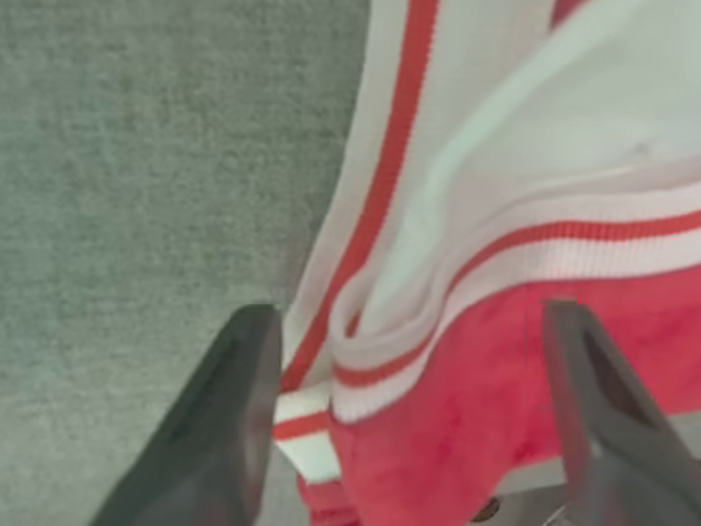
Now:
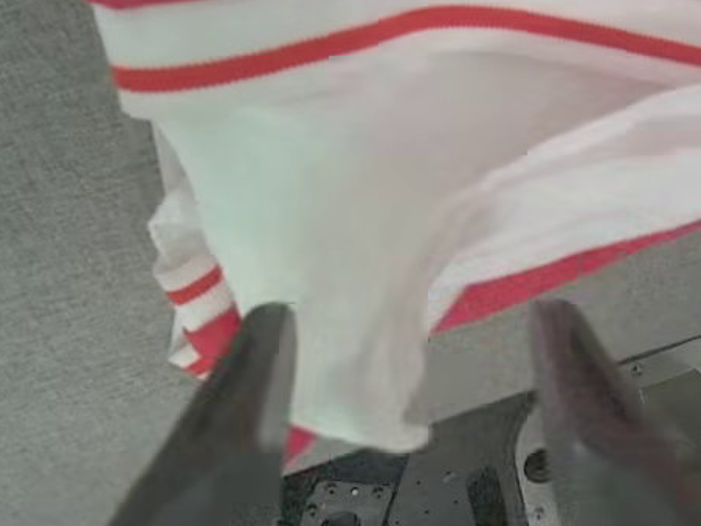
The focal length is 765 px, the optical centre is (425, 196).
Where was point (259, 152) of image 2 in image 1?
[496, 165]
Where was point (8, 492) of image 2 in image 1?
out of view
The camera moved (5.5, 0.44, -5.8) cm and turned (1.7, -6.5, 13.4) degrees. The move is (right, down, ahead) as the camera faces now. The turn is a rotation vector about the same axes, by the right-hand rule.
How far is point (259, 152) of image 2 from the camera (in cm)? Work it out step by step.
Same point in image 1: (496, 165)
Lens distortion: small
Without the rotation = (496, 165) rotated by (-1.7, 6.5, -13.4) degrees = (577, 161)
Disparity in x = 577 − 259 = 318 px
Pixels from centre = 577 − 425 = 152 px
Depth = (focal length × move right − pixels from centre × move ahead) ÷ disparity = (765 × 5.5 − 152 × (-5.8)) ÷ 318 = (4207.5 − (-881.6)) ÷ 318 = 5089.1 ÷ 318 = 16.0 cm
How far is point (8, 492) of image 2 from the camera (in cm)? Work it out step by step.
Same point in image 1: out of view, so can't triangulate
Depth by eye ≈ 20.3 cm
